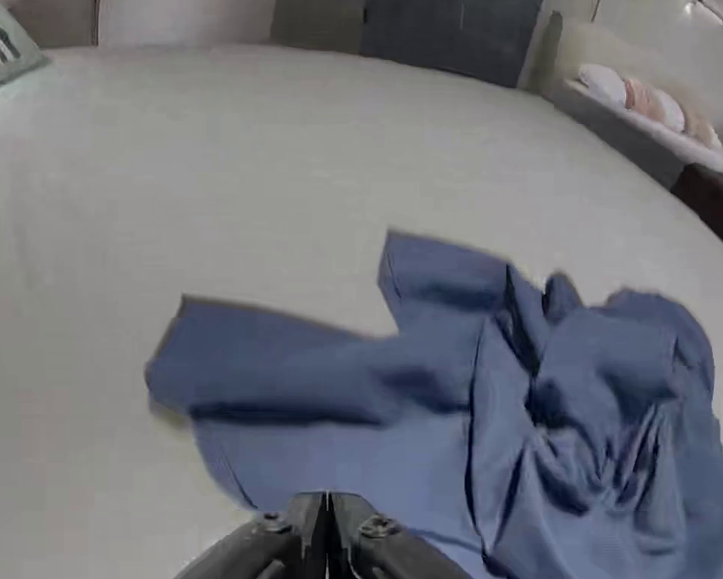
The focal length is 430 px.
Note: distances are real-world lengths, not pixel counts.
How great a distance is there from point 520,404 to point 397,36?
2.79 m

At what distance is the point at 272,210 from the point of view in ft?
1.20

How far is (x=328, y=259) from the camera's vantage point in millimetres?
325

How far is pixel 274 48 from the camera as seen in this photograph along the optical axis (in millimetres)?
1044

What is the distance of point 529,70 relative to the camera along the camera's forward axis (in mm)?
2690

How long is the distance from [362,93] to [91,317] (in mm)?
675

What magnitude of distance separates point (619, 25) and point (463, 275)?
3417 millimetres

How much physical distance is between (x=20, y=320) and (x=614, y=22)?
11.857 feet

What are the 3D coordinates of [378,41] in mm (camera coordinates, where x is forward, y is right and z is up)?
(2456, 122, 1582)

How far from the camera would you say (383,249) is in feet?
1.14

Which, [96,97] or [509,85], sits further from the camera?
[509,85]

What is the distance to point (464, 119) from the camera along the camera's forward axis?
0.76m

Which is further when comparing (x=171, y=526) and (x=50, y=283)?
(x=50, y=283)

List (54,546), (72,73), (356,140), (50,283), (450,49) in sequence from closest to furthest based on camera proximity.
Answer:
(54,546)
(50,283)
(356,140)
(72,73)
(450,49)

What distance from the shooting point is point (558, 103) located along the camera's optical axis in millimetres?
2492

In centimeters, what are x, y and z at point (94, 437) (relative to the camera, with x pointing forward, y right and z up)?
(17.7, -13.3, -7.2)

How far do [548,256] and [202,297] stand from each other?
1.059 feet

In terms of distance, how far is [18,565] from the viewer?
11.8 centimetres

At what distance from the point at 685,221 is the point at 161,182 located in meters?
0.85

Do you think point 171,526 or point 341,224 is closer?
point 171,526

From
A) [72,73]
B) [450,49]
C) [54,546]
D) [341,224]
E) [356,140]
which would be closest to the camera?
[54,546]

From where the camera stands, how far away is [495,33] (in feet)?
8.20

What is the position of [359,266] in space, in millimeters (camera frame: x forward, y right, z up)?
(326, -2, 18)
